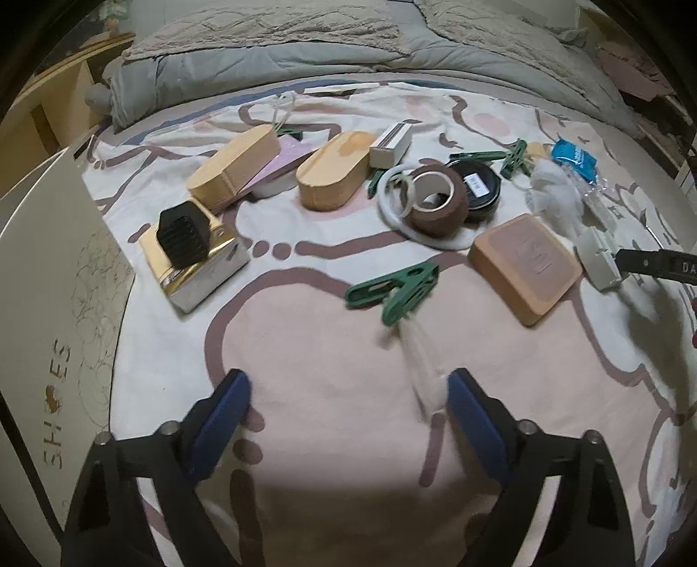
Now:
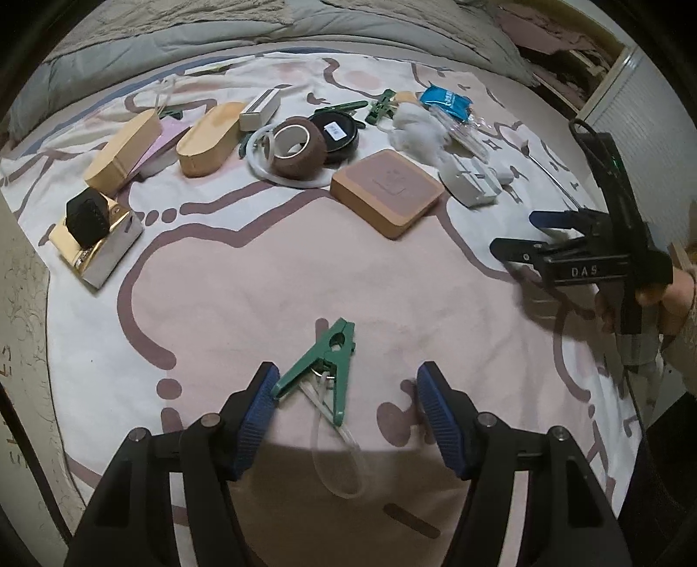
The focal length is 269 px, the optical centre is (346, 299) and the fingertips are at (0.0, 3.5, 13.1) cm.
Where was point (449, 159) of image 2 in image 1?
[586, 232]
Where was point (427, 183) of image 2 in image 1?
[566, 261]
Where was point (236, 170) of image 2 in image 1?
[364, 212]
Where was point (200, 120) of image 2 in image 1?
[324, 146]
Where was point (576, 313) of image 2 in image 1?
[670, 421]
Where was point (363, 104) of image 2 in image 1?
[500, 155]
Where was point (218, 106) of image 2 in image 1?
[344, 134]
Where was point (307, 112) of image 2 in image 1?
[441, 156]
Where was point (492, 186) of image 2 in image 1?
[618, 265]
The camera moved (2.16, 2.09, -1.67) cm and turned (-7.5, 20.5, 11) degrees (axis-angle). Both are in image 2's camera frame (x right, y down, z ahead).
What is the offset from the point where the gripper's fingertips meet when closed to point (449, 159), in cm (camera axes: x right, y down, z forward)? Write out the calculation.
Same point in image 1: (586, 232)
Lens distortion: too large to triangulate
Estimated depth ~ 20.2 cm
Right of the camera ~ 9.1 cm
Down from the camera ~ -12.4 cm
Offset = (right, down, depth) - fingertips = (9.1, -12.4, 20.2) - (0.0, 3.5, 13.1) = (9.1, -15.9, 7.1) cm
Between the fingers? no
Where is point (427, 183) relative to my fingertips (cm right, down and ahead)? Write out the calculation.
Same point in image 1: (566, 261)
Lens distortion: too large to triangulate
Estimated depth ~ 18.7 cm
Right of the camera ~ 6.2 cm
Down from the camera ~ -9.0 cm
Offset = (right, down, depth) - fingertips = (6.2, -9.0, 18.7) - (0.0, 3.5, 13.1) = (6.2, -12.5, 5.6) cm
Between the fingers? no
